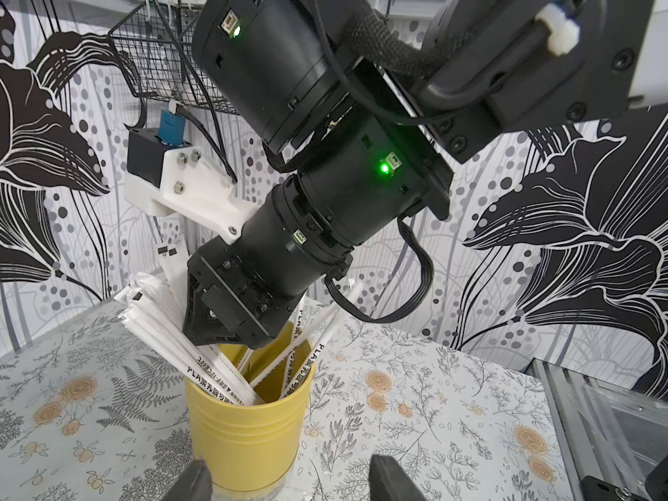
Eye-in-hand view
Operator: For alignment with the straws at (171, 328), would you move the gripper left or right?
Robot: Hmm, left.
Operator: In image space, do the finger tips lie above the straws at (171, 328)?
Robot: No.
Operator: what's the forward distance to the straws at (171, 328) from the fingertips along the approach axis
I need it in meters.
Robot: Approximately 0.132 m.
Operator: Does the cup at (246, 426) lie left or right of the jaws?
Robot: Looks like left.
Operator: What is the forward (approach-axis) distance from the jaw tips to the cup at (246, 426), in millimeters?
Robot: The cup at (246, 426) is 111 mm ahead.
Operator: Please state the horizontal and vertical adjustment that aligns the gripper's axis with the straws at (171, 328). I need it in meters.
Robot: Shift 0.083 m to the left and 0.040 m down.
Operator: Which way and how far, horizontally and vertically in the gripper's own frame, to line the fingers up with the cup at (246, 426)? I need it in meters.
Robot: To center the cup at (246, 426) on the tool axis, the gripper moves 0.030 m to the left and 0.109 m down.
